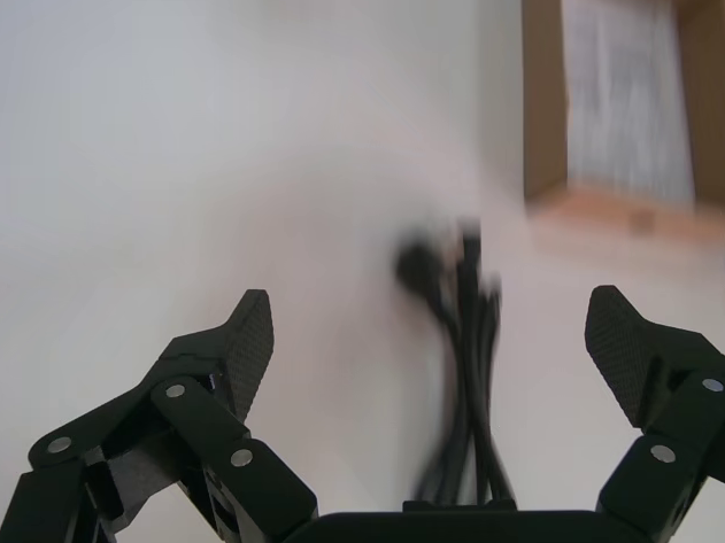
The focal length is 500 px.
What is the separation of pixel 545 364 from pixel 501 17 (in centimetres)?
27.8

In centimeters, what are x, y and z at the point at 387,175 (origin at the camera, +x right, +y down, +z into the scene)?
(1.7, -6.3, 33.0)

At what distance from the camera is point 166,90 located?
29.2 cm

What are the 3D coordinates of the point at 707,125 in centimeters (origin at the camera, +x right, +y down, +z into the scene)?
(30.7, -13.0, 42.1)

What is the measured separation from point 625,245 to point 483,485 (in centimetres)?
23.1

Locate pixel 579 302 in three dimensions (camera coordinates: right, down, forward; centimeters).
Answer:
(16.2, 2.3, 36.2)

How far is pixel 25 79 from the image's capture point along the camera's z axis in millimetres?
268

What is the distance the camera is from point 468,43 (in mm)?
380

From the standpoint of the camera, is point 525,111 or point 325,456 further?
point 525,111

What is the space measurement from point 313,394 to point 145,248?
11.8cm

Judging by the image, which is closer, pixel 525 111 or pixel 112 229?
pixel 112 229

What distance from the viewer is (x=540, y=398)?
331mm

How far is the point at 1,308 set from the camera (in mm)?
243

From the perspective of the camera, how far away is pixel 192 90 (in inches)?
11.70

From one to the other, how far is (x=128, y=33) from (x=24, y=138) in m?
0.08

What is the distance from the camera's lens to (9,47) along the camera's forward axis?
0.27 metres

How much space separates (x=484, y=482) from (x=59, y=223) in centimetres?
26.8

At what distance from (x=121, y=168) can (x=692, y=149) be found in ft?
1.51

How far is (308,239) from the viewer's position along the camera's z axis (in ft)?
0.99

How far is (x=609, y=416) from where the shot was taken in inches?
13.68
